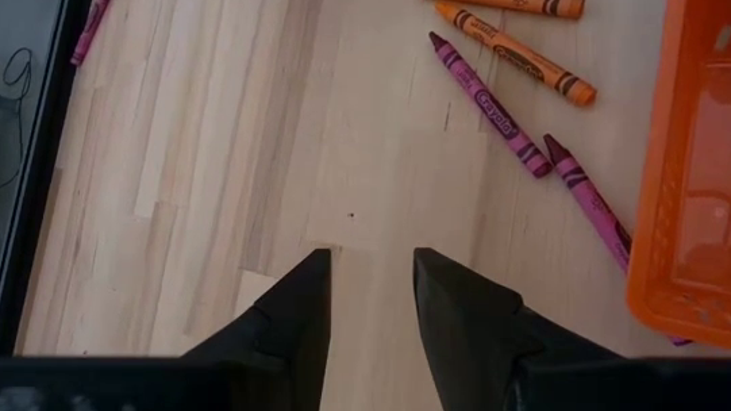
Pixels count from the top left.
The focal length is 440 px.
Query: How much approach distance remains between the fingertips and the purple crayon located at (531, 157)?
[A] 41mm
[B] 88mm
Result: [B]
Query: Do you know how far the fingertips are from the orange tray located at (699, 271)?
[A] 66mm
[B] 257mm
[C] 508mm
[D] 130mm
Result: [D]
Query: Does the hand have to go higher or lower in its camera image to point at the maroon crayon located at (99, 8)?
[A] up
[B] down
Result: [A]
Query: Which side would I find the maroon crayon located at (99, 8) on relative to my fingers, left or right?
[A] left
[B] right
Result: [A]
Query: What move in the plane at right angles to the fingers makes the tool tip face the purple crayon located at (531, 157) head-on?
[A] right 73mm, up 6mm
[B] left 73mm, up 6mm
Result: [A]
